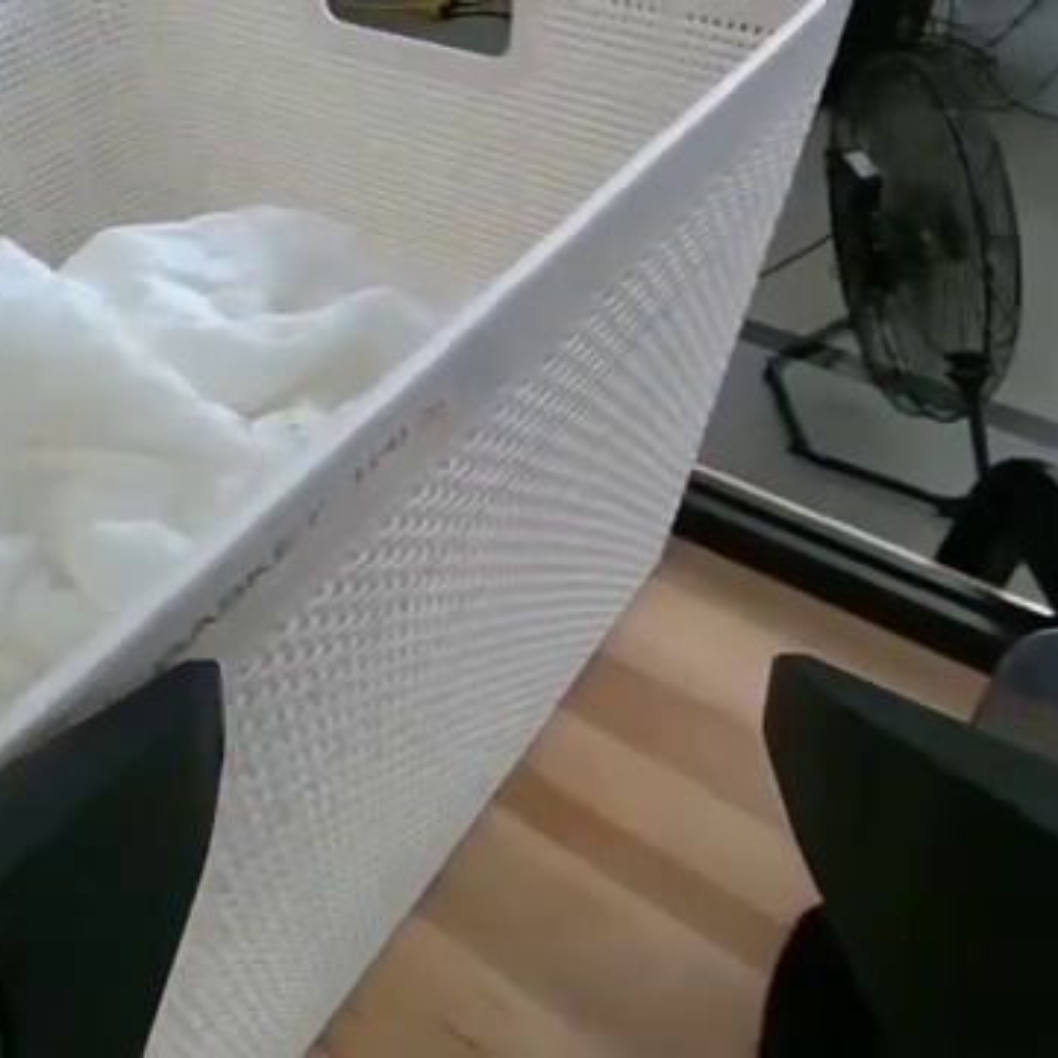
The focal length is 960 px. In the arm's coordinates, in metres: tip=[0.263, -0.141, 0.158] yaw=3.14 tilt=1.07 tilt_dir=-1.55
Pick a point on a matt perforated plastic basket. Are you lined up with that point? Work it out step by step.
Matt perforated plastic basket: at (433, 559)
Spot straight below the gripper: below the picture
Gap right in the picture ≈ -0.010 m
Gap up in the picture ≈ 0.043 m
Picture right, in the arm's axes = (cos(yaw), sin(yaw)) = (cos(3.14), sin(3.14)) = (-1.000, 0.002)
Picture up, in the arm's axes = (-sin(yaw), cos(yaw)) = (-0.002, -1.000)
Move = gap right × picture right + gap up × picture up = -0.010 × (-1.000, 0.002) + 0.043 × (-0.002, -1.000) = (0.010, -0.043) m
Goal = tip + move = (0.263, -0.141) + (0.010, -0.043) = (0.273, -0.184) m
Distance to move = √(0.010² + (-0.043)²) = 0.044 m
Lined up (within 0.02 m)? 0.044 ≥ 0.02, so no
